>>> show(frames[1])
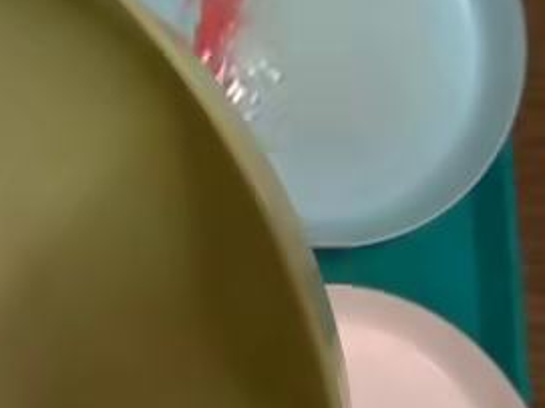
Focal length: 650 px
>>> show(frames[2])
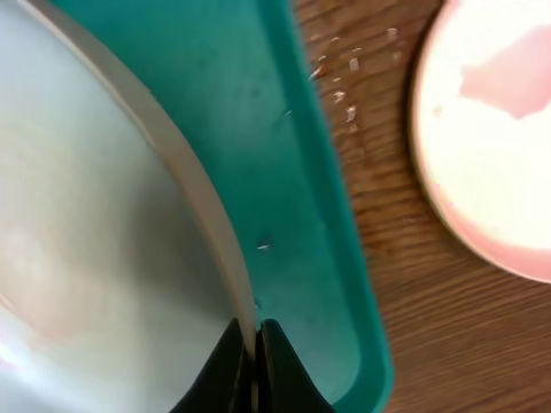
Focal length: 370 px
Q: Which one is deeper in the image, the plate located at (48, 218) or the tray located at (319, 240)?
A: The tray.
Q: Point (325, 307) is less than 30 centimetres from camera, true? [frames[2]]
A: Yep.
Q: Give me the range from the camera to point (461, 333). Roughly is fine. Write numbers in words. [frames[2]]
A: Twenty-three centimetres.
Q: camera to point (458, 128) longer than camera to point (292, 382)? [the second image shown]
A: Yep.
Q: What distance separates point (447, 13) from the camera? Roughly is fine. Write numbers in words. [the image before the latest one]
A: Twenty-nine centimetres.
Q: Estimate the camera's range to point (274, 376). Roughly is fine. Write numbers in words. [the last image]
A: Six centimetres.
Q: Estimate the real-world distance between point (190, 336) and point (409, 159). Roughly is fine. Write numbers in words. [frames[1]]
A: Eighteen centimetres.
